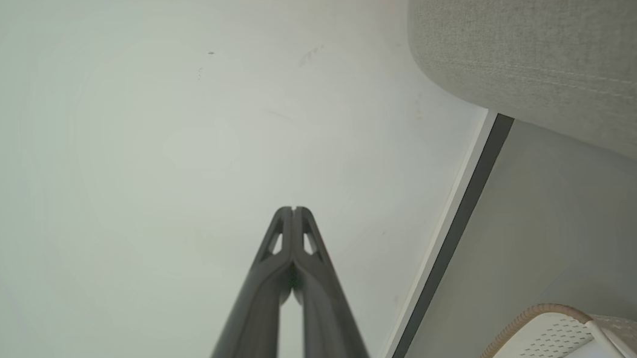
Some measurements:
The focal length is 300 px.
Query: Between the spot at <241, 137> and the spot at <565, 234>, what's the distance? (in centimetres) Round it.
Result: 59 cm
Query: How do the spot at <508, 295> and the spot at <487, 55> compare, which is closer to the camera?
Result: the spot at <487, 55>
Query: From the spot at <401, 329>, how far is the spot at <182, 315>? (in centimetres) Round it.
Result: 61 cm
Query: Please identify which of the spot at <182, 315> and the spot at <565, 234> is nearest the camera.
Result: the spot at <565, 234>
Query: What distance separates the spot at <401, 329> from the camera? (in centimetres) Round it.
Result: 84 cm
